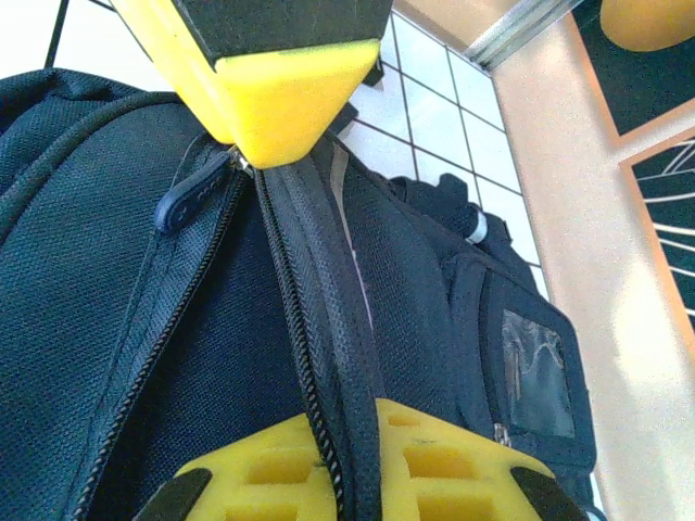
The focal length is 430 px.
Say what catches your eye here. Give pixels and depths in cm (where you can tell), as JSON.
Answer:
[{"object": "clear window pocket", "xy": [538, 375]}, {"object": "student bag", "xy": [109, 304], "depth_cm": 11.5}]

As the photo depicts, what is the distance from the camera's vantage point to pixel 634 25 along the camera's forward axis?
52.1 cm

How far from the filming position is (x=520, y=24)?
62.7 cm

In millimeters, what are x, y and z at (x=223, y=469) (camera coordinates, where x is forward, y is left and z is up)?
(64, 19, -31)

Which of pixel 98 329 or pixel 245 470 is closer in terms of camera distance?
pixel 245 470

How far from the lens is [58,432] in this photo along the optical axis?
0.324 ft

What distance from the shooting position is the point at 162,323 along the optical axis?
11.5cm

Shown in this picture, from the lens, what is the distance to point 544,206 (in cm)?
56.9

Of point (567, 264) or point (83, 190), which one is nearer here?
point (83, 190)

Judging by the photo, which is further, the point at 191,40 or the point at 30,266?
the point at 30,266

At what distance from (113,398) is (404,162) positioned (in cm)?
36.1

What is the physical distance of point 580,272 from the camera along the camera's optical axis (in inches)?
20.41

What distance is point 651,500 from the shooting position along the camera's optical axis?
42.5 centimetres

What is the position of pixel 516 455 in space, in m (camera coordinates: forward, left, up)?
(0.066, -0.026, -0.029)

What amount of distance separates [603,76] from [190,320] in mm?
613

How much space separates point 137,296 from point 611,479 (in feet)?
1.723

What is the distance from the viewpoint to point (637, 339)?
1.508 feet

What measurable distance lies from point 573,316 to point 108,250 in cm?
52.6
